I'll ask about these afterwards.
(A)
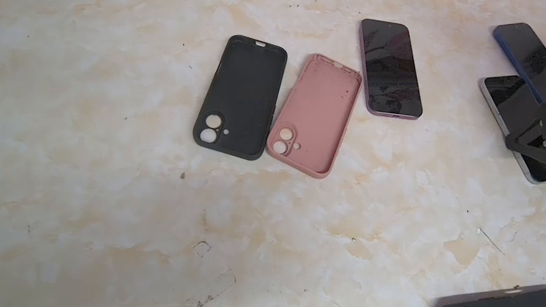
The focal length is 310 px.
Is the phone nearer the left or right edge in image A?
right
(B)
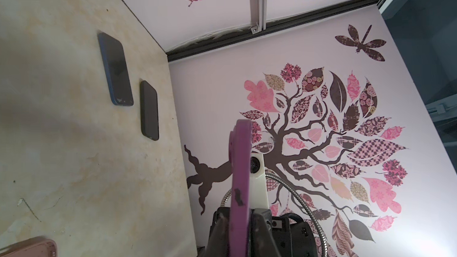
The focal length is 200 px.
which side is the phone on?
left
